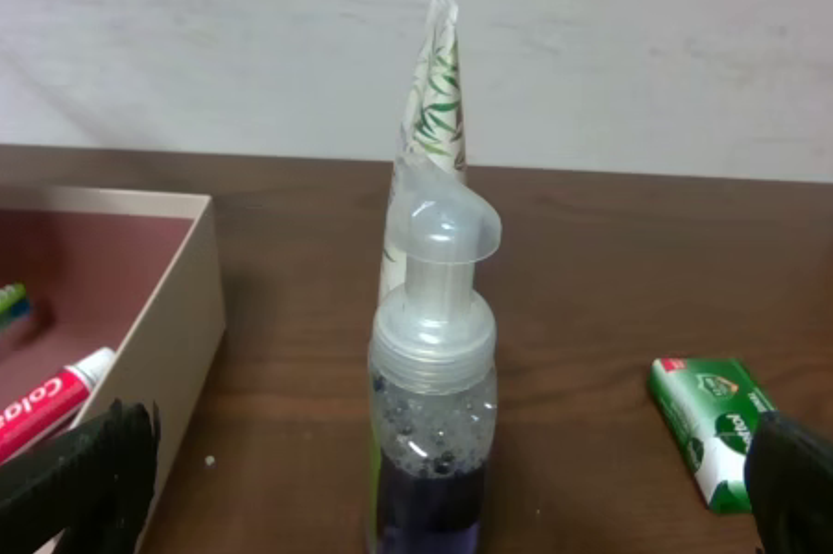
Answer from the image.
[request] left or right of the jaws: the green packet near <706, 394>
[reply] right
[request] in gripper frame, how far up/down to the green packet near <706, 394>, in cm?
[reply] down: 13.8cm
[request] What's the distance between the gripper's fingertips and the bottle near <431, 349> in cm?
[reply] 8.9cm
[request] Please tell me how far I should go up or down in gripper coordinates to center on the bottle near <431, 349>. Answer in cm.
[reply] down: 3.6cm
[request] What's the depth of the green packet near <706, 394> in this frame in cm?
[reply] 32.0cm
